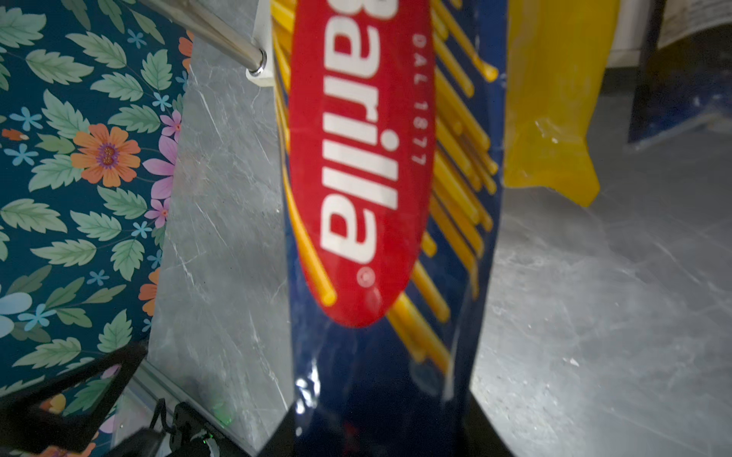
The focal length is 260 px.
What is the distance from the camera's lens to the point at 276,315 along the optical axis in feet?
1.142

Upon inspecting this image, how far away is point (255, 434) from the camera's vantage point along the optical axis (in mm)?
351

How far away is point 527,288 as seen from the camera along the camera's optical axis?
0.722 ft

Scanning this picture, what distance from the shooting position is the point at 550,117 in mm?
135

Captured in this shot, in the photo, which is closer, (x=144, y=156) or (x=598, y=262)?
(x=598, y=262)

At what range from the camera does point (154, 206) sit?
54.4 centimetres

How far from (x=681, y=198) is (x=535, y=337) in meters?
0.140

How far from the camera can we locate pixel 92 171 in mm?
461

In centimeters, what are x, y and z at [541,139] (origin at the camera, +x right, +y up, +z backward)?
(8.6, 4.1, -13.9)

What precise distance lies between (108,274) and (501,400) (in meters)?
0.691

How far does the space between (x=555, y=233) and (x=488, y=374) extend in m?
0.129

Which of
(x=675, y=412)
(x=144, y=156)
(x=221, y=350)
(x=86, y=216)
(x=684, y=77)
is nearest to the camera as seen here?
(x=684, y=77)

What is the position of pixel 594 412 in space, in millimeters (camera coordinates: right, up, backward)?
(161, -137, -194)

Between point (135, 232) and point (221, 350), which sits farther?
point (135, 232)

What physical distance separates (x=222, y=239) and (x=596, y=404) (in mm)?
485

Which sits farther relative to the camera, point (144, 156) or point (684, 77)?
point (144, 156)

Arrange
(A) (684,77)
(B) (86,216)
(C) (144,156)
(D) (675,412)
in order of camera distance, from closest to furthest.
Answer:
(A) (684,77) → (D) (675,412) → (B) (86,216) → (C) (144,156)

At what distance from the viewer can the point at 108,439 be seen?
521 mm

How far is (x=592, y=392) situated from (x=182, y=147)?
2.206 feet

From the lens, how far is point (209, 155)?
0.449 m

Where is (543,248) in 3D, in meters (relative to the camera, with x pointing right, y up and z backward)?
(0.136, -0.022, -0.217)

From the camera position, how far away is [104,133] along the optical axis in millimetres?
467

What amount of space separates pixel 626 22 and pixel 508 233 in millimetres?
148
